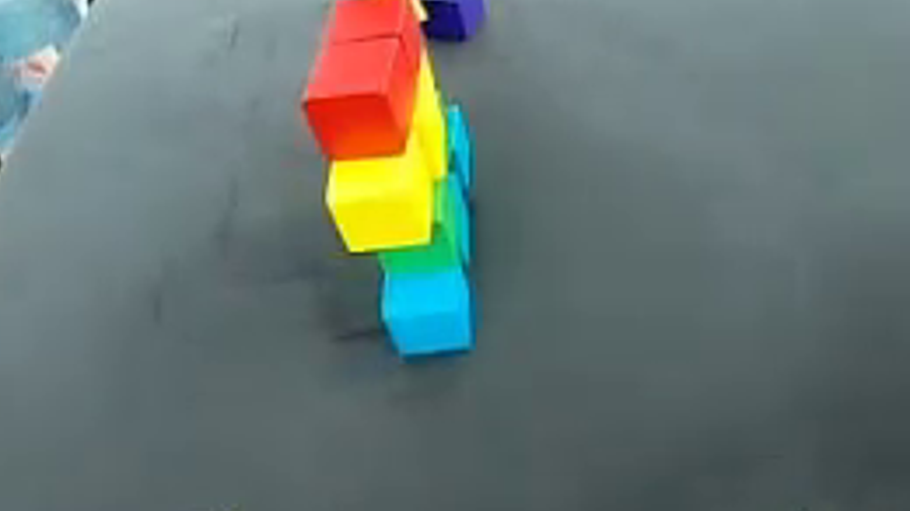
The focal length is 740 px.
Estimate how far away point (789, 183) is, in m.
0.34
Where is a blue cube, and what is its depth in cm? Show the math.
Position in the image: (425, 306)
Opposite edges: (383, 313), (470, 313)
Span in pixels = 470 - 383 = 87 px
Real span: about 3.5 cm
Distance from the camera = focal length * real span / span in pixels = 740 * 3.5 / 87 = 29.8 cm
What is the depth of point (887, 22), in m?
0.40
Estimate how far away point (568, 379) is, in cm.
29.7
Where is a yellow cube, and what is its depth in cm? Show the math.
Position in the image: (379, 197)
Opposite edges: (333, 215), (431, 188)
Span in pixels = sqrt((431 - 333)^2 + (215 - 188)^2) = 102 px
Real span: about 3.5 cm
Distance from the camera = focal length * real span / span in pixels = 740 * 3.5 / 102 = 25.4 cm
